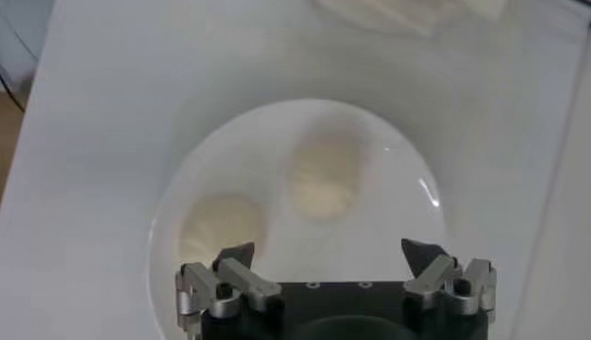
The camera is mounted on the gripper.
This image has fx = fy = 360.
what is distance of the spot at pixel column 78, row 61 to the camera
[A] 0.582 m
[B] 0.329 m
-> B
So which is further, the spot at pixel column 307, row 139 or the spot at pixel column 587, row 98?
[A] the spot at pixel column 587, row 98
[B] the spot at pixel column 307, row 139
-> A
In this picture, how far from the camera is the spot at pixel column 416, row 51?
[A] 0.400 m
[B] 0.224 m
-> A
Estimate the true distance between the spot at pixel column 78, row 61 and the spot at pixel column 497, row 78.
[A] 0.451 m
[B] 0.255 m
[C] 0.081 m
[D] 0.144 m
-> A
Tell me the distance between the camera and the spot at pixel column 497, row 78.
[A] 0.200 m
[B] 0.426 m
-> B
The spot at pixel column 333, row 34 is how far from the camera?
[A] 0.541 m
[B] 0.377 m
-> B
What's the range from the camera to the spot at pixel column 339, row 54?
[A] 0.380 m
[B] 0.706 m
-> A
